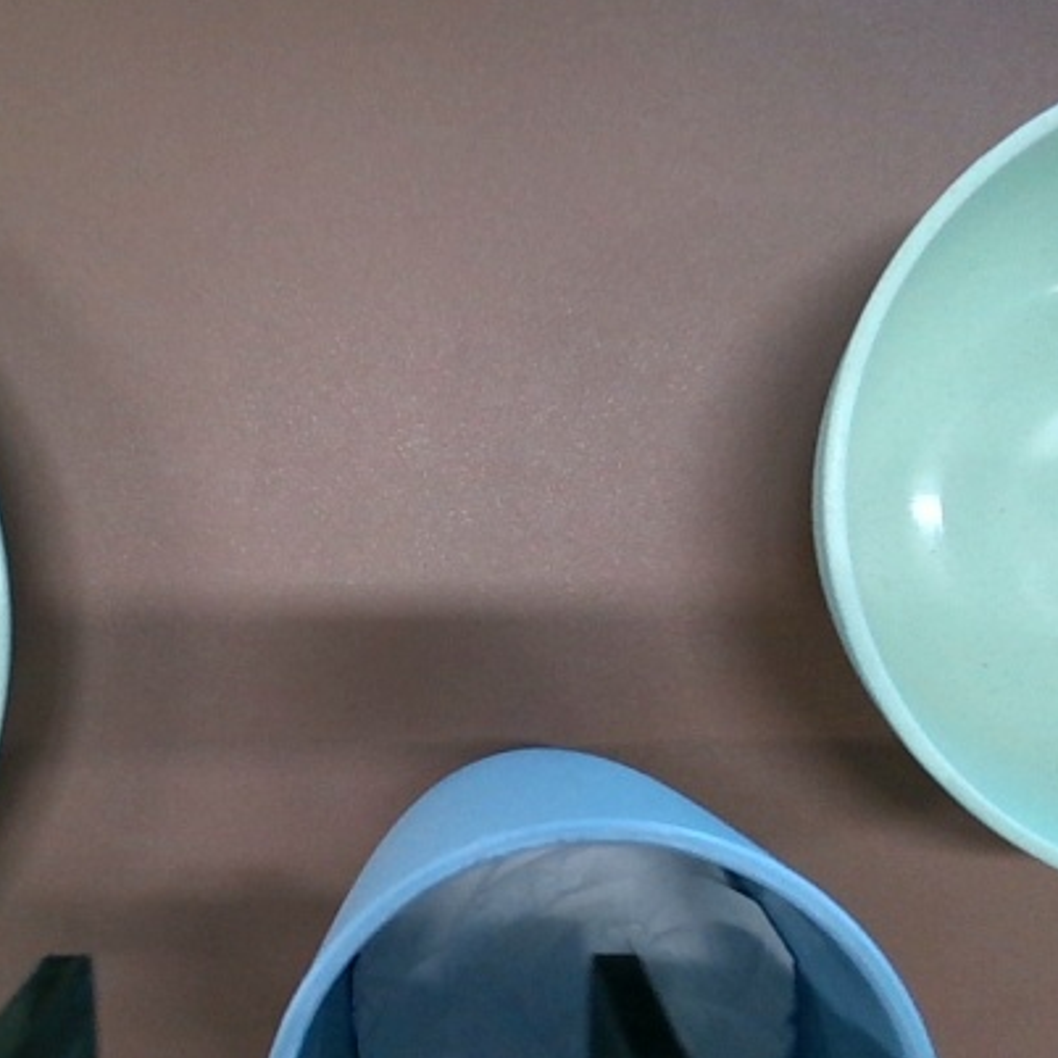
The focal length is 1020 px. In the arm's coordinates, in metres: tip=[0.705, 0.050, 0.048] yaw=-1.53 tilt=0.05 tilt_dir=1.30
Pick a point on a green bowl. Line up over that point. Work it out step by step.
Green bowl: at (1025, 488)
Spot straight below the gripper: (341, 991)
Gap right in the picture ≈ 0.130 m
Gap up in the picture ≈ 0.080 m
Picture right, in the arm's axes = (cos(yaw), sin(yaw)) = (cos(-1.53), sin(-1.53)) = (0.041, -0.999)
Picture up, in the arm's axes = (-sin(yaw), cos(yaw)) = (0.999, 0.041)
Move = gap right * picture right + gap up * picture up = 0.130 * (0.041, -0.999) + 0.080 * (0.999, 0.041) = (0.085, -0.127) m
New position = tip + move = (0.705, 0.050) + (0.085, -0.127) = (0.790, -0.077) m
Distance to move = sqrt(0.085^2 + (-0.127)^2) = 0.153 m
Lined up before moving (within 0.02 m)? 0.153 >= 0.02, so no
